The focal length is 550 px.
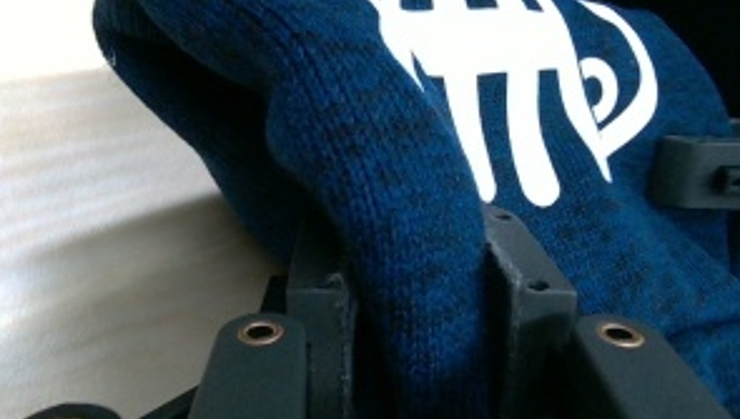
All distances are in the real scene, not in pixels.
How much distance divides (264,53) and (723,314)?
0.17 metres

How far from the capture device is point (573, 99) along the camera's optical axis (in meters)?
0.17

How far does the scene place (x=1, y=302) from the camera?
0.12 meters

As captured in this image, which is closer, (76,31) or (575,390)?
(575,390)

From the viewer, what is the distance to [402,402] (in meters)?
0.08

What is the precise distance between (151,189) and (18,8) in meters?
0.07

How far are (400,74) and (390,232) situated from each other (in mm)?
25

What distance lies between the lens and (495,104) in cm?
13.9

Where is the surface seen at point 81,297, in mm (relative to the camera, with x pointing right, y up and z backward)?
(-68, -21, -126)

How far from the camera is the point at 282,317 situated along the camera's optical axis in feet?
0.24

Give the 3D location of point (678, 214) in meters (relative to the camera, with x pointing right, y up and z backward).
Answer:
(0.108, -0.002, -0.193)

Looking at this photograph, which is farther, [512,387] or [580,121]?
[580,121]

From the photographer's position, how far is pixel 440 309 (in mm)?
79

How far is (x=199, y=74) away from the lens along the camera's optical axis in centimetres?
10.5

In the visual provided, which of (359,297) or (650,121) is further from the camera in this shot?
(650,121)

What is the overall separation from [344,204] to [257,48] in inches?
1.03

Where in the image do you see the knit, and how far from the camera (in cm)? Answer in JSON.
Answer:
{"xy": [380, 139], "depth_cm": 7.8}

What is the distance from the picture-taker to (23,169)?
134mm
